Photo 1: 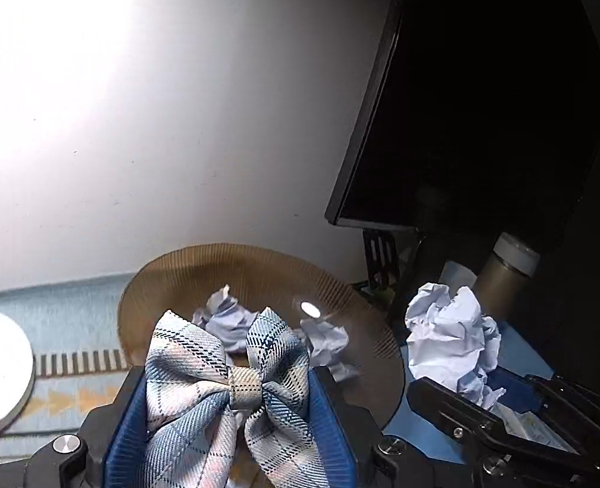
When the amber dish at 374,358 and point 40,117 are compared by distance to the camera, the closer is point 40,117.
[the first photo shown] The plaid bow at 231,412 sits 10.4 cm from the camera.
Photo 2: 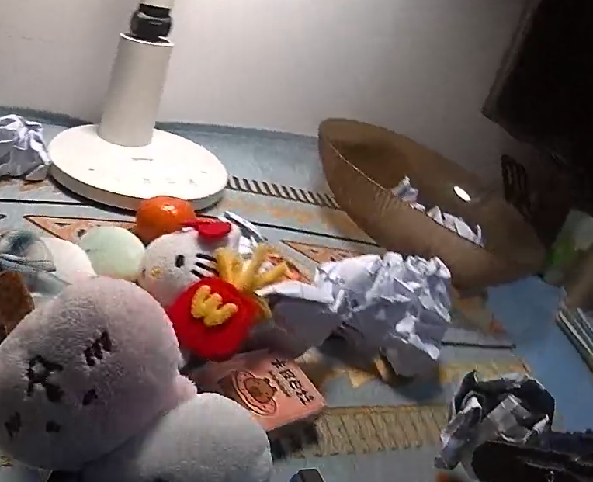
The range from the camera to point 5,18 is 36.7 cm.
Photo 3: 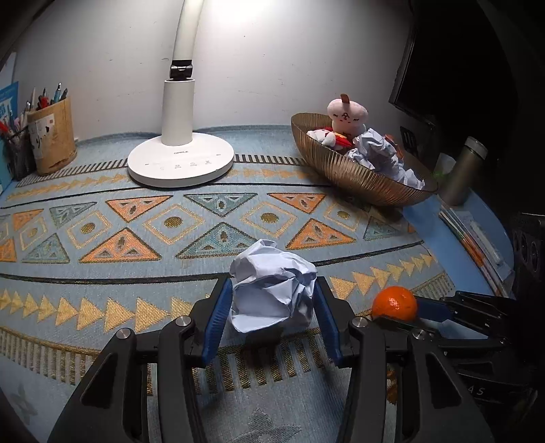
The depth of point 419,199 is 22.5 cm.
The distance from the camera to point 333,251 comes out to 20.6 cm.
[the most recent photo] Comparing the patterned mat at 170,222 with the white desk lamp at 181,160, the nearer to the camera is the patterned mat.
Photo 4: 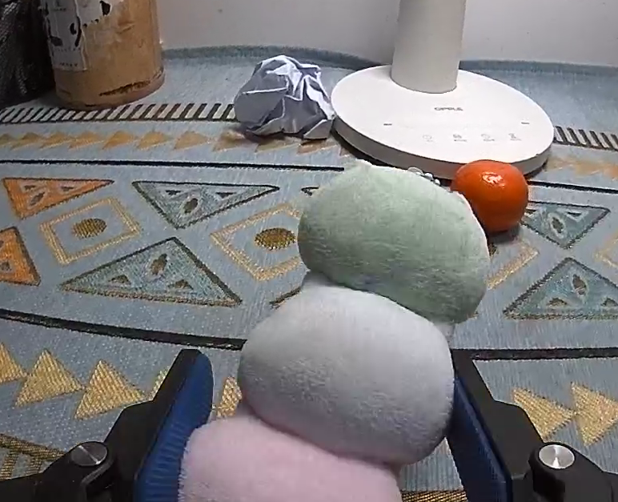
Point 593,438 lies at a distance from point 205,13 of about 41.5 cm.
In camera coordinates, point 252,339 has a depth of 10.9 cm.
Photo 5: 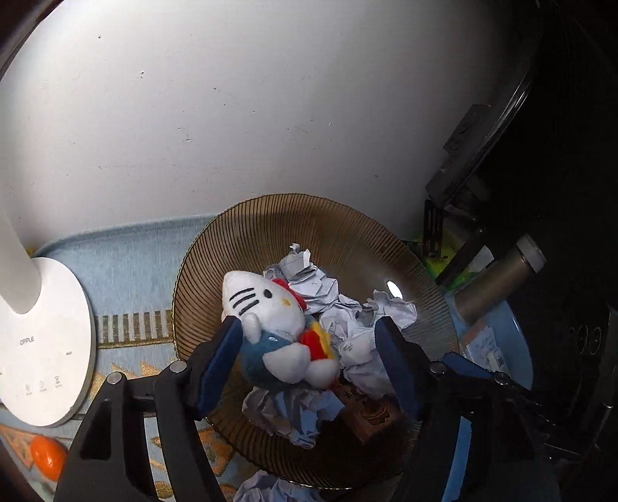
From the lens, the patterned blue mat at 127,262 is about 18.7 cm away.
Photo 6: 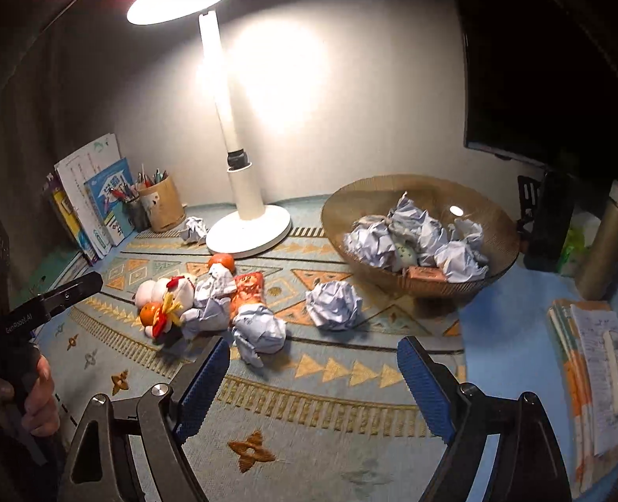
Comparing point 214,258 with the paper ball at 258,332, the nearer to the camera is the paper ball at 258,332.
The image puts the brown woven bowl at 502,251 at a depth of 23.1 cm.
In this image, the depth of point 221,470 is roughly 13.2 cm.
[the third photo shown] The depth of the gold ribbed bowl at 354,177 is 22.3 cm.
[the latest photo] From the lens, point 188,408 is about 6.1 cm away.
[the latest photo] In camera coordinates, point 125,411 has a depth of 5.1 cm.
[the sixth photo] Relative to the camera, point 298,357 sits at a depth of 22.7 cm.
